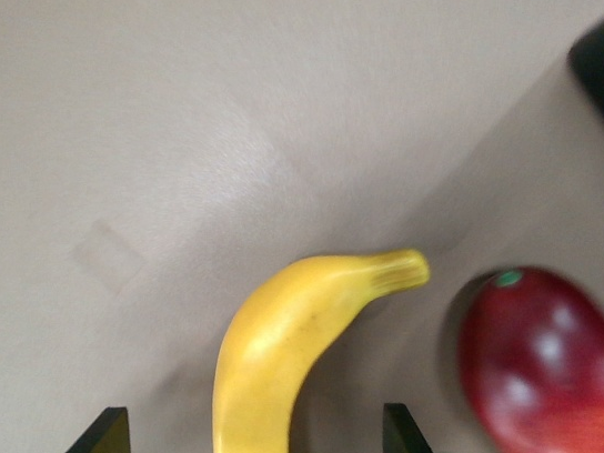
Compute the up-down displacement of the banana from the gripper's pointing axis in the gripper frame. Use millimeters.
You need 39 mm up.
so is the banana left of the tool tip or what
no
Approach-axis distance from fingertips to the banana, please. Use millimeters.
Still 7 mm.
